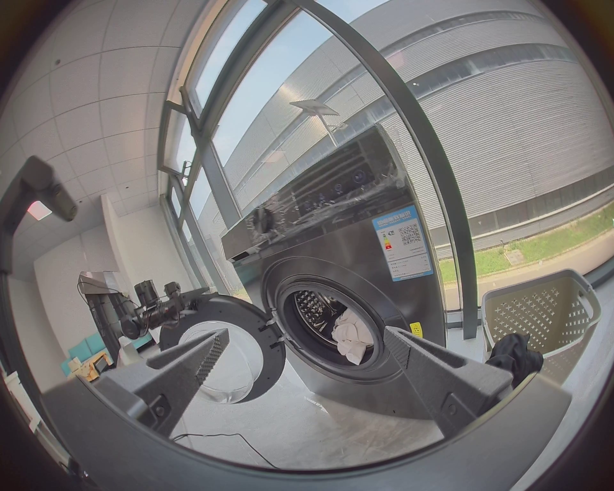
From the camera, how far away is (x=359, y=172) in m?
0.22

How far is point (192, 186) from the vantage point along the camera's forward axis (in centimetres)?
214.9

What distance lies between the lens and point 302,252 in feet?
1.16

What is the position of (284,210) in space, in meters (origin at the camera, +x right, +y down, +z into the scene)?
(-0.044, -0.072, 0.332)

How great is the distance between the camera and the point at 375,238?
0.813 feet

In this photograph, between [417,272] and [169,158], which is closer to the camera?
[417,272]

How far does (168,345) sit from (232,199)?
4.332ft

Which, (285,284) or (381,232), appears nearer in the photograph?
(381,232)

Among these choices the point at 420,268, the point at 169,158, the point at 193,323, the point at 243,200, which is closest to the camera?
the point at 420,268

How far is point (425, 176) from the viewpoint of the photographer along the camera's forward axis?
50.0 centimetres

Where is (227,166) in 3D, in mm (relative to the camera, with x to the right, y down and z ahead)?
(-744, -748, 1396)

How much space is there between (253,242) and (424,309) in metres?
0.41

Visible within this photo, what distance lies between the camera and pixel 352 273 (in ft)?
1.00

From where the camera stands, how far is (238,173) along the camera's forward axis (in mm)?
1310

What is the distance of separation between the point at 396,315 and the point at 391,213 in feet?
0.64

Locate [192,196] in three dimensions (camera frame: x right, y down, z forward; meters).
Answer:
(-1.917, -0.826, 2.408)

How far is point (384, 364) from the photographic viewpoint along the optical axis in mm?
336

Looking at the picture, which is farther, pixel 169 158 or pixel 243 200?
pixel 169 158

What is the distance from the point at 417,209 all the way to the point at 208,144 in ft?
6.33

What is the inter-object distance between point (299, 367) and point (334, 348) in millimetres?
216

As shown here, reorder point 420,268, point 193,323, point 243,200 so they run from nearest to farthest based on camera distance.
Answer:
point 420,268, point 193,323, point 243,200

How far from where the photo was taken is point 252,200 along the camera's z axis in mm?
1288

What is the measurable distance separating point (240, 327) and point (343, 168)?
532mm
